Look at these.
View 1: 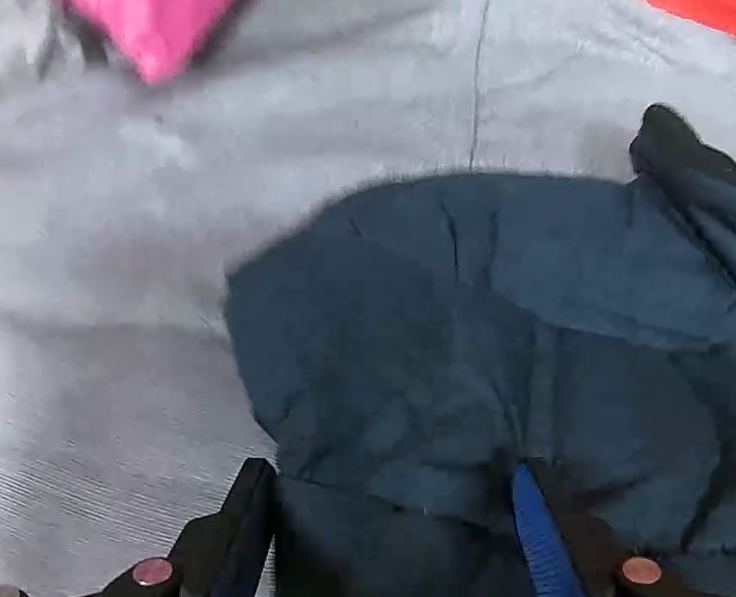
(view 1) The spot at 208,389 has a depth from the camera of 7 inches.
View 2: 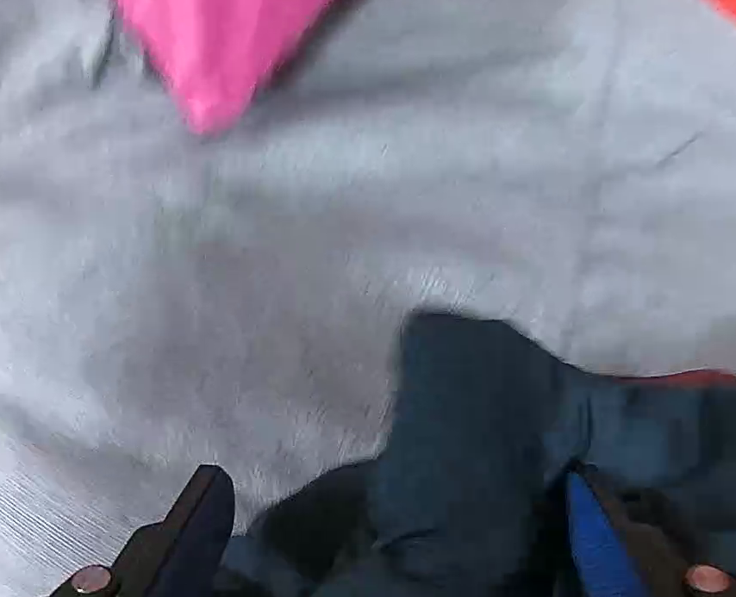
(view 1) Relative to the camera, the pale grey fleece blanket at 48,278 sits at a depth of 7 inches.
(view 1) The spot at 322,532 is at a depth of 4 inches.
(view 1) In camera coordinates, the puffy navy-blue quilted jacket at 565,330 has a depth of 7 inches.
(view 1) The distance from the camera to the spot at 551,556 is 3 inches.
